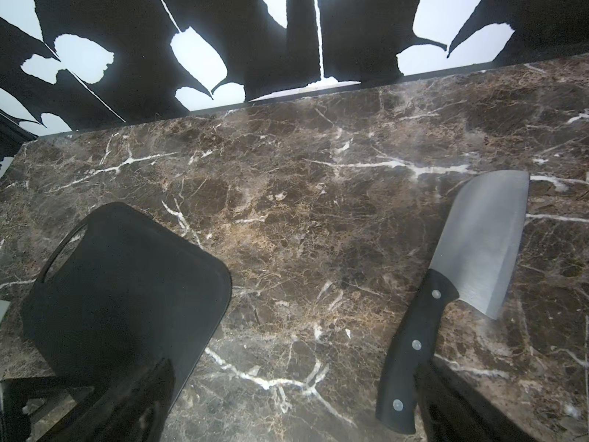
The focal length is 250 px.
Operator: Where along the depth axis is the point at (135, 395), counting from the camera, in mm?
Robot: About 72 millimeters
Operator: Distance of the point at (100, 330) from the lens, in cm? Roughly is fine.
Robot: About 29 centimeters
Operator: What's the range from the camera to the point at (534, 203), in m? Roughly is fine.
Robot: About 0.24 meters
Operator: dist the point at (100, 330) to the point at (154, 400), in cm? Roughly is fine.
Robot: About 28 centimeters
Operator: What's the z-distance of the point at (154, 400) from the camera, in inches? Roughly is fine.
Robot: About 3 inches
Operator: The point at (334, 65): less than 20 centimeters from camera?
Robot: No
